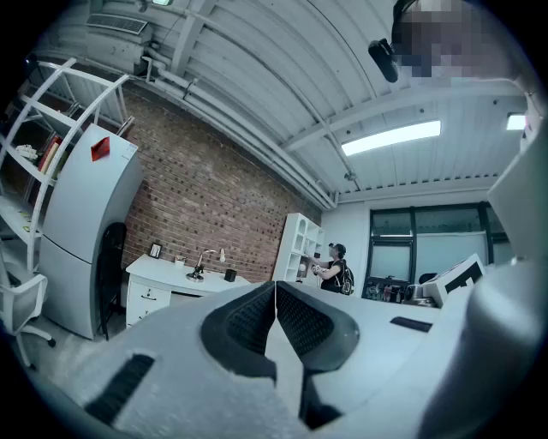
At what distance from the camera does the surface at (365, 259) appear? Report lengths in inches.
Roughly 87 inches from the viewpoint.
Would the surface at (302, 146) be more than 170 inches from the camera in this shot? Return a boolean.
False
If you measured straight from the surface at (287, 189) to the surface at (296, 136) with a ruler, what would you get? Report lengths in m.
Somewhere around 0.97 meters.
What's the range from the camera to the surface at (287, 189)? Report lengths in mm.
Maybe 2437 millimeters.
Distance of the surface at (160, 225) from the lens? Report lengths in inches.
It's 44 inches away.
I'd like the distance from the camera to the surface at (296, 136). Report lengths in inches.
About 70 inches.
